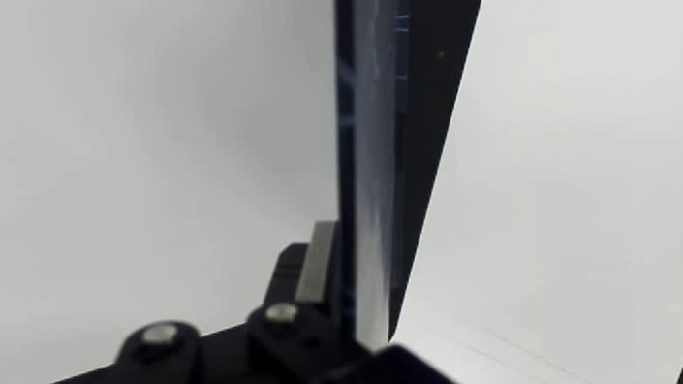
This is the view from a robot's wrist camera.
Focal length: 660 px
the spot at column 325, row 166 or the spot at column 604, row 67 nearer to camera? the spot at column 325, row 166
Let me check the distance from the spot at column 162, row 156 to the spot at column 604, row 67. 29 cm
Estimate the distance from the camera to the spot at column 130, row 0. 27 cm
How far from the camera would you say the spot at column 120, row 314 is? 33 cm
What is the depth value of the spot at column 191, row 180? 31 cm
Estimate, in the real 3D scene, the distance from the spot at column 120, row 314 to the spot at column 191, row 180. 8 cm
